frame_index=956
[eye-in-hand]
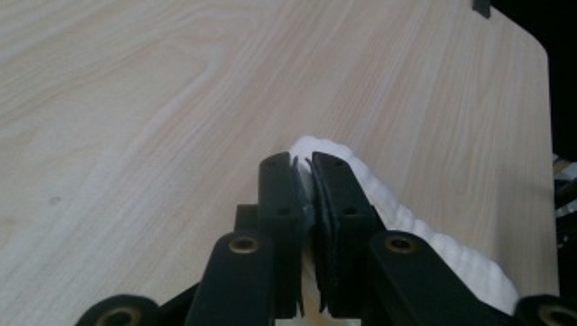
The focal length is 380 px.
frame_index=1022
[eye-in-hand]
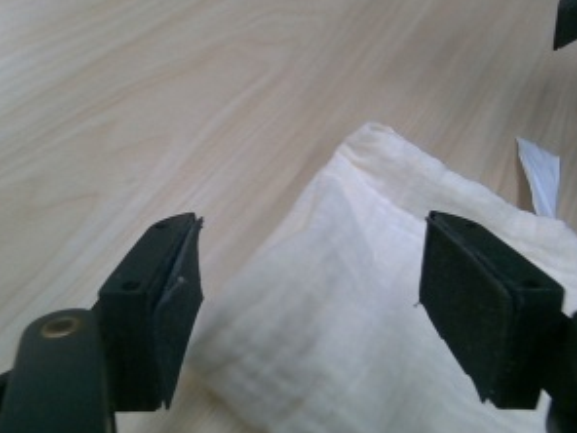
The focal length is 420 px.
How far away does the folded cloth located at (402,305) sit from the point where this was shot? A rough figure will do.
7 inches

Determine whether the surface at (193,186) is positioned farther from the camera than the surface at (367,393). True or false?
True

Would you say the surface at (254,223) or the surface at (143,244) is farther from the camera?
The surface at (254,223)

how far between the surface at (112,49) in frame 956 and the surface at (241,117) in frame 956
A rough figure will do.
3 inches

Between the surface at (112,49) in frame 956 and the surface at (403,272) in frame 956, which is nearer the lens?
The surface at (403,272) in frame 956

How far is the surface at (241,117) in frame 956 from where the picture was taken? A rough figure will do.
7 inches

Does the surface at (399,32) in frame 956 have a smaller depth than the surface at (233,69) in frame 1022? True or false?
False

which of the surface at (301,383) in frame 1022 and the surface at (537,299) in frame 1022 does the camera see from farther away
The surface at (301,383) in frame 1022

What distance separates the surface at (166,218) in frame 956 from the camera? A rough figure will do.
6 inches

